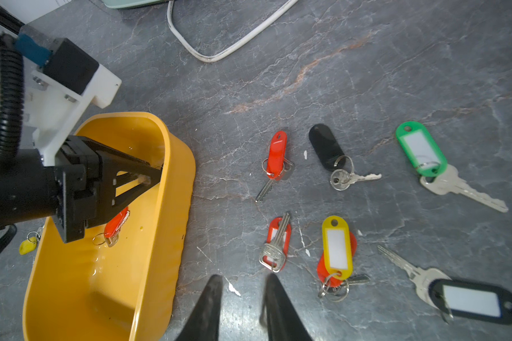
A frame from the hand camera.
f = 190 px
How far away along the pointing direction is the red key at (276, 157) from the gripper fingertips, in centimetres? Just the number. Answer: 11.9
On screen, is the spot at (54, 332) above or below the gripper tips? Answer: Below
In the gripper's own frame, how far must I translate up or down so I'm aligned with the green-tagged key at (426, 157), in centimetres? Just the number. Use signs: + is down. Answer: -2.5
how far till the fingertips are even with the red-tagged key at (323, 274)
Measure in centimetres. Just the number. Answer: 5.1
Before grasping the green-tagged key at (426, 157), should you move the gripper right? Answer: Yes
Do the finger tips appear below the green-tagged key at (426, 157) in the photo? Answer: Yes
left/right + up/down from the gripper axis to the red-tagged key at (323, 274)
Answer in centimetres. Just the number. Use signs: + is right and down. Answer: [7.1, 6.6]
